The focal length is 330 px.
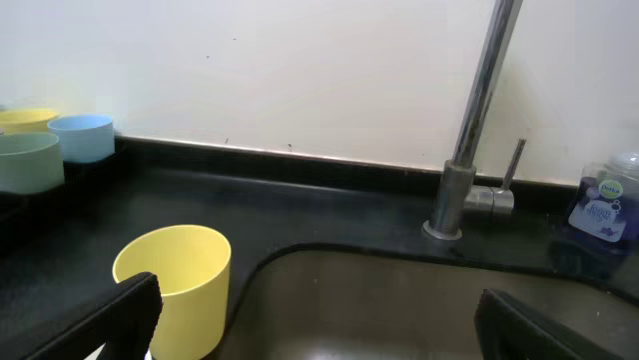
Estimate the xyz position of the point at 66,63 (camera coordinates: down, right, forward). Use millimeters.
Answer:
(-180, -379, 488)

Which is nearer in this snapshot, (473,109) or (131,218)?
(473,109)

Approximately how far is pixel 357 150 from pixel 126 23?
0.376 metres

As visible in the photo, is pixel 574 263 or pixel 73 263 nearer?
pixel 73 263

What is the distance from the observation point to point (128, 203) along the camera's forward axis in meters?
0.436

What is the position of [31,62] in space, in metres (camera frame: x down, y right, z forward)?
(-0.183, -0.435, 0.493)

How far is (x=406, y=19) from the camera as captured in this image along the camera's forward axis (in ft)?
1.390

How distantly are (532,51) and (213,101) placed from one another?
45.1 cm

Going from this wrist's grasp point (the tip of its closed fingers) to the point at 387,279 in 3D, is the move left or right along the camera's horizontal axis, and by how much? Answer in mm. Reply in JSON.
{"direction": "right", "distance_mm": 80}

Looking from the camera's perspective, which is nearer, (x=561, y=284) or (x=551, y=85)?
(x=561, y=284)

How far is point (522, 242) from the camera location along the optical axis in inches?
16.61

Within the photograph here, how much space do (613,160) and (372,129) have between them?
1.069ft

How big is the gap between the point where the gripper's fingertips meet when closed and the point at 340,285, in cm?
29.2

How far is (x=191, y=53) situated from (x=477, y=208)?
1.451 ft

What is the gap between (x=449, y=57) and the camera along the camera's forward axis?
0.438 meters

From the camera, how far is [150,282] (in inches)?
3.65

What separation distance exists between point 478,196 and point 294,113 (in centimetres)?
27.7

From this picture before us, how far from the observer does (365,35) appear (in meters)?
0.435

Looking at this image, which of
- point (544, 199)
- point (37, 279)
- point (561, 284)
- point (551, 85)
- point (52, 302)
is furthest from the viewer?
point (544, 199)

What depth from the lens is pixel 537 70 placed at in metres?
0.443

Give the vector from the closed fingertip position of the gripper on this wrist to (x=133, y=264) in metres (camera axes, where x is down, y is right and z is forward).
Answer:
(0.028, -0.133, 0.134)

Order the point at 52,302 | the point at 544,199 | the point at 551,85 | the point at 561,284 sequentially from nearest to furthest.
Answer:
the point at 52,302 → the point at 561,284 → the point at 551,85 → the point at 544,199

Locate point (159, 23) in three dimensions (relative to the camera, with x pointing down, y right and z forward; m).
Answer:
(-0.222, -0.220, 0.451)

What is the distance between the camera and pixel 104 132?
1.511 ft

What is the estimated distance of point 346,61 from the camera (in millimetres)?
450

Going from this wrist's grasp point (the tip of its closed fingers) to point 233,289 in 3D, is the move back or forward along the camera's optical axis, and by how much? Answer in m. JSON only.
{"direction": "forward", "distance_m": 0.210}

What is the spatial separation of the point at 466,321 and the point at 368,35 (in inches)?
14.73
